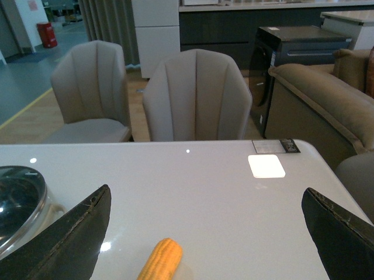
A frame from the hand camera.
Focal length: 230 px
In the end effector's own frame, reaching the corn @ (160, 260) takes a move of 50 millimeters to the left, 281 millimeters down and 150 millimeters forward.
